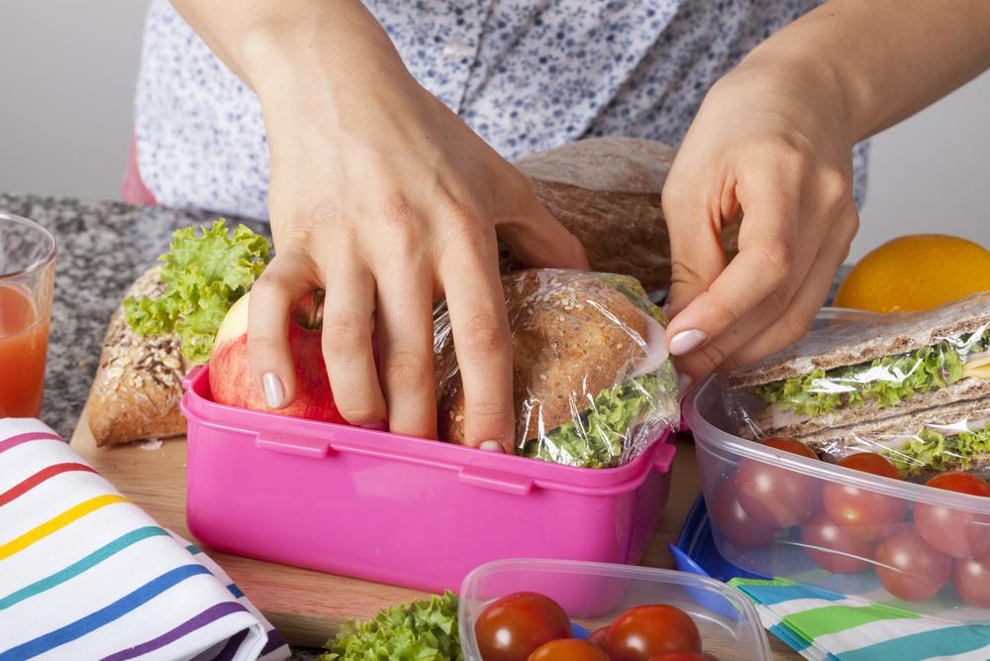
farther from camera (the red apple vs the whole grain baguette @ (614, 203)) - The whole grain baguette
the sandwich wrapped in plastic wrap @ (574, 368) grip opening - 9.0 cm
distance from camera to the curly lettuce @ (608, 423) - 60.8 cm
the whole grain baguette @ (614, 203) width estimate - 10.1 cm
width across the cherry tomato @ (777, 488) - 3.3 cm
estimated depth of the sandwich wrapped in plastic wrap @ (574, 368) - 61.6 cm
